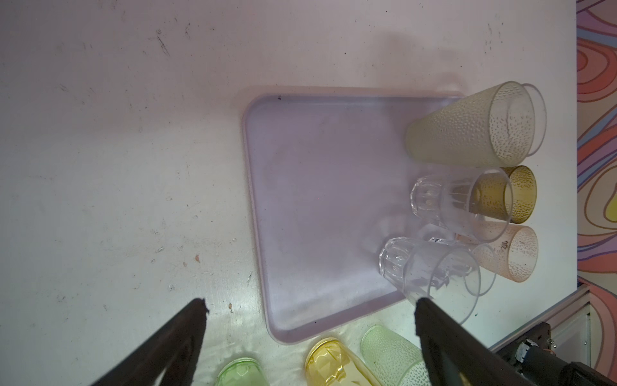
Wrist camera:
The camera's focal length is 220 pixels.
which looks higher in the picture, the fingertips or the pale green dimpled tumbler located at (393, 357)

the fingertips

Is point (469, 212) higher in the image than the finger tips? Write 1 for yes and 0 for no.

1

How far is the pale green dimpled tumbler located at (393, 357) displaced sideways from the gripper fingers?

right 0.10 m

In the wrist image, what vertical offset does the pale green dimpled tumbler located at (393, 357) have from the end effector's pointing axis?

down 0.20 m

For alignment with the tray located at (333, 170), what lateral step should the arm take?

right 0.03 m

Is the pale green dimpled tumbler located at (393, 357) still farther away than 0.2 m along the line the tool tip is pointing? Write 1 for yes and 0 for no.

0

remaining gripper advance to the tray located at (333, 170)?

0.19 m

